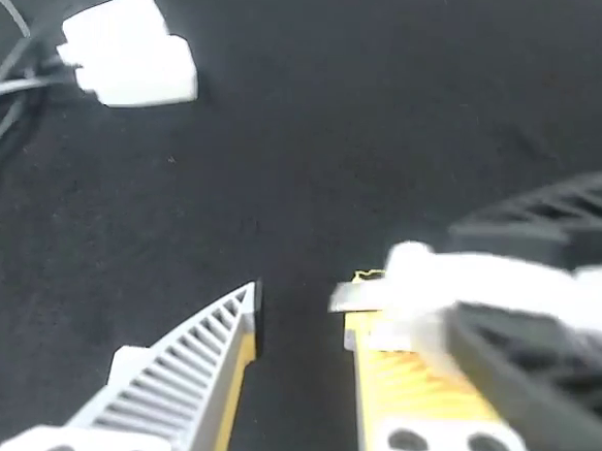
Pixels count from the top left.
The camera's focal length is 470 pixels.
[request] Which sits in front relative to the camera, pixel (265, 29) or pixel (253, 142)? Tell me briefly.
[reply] Pixel (253, 142).
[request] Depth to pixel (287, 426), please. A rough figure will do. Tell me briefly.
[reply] 191 mm from the camera.
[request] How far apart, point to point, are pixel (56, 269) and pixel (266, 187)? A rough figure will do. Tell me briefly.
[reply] About 106 mm.
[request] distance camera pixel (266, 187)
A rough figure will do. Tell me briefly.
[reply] Looks like 244 mm.
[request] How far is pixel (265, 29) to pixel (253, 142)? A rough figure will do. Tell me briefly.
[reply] About 94 mm, straight-line.
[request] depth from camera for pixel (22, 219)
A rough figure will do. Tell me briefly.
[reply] Roughly 214 mm from the viewpoint.
